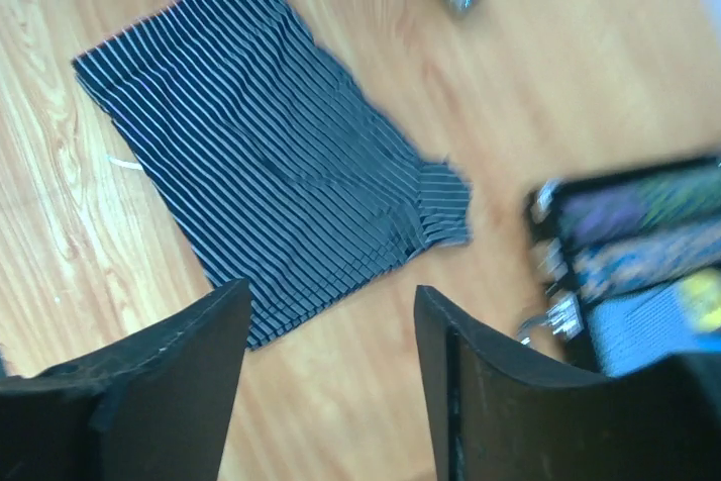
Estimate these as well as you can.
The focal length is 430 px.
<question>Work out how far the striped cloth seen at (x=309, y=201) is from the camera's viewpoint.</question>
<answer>Roughly 31.7 centimeters.</answer>
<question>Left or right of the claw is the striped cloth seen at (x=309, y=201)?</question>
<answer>Left.</answer>
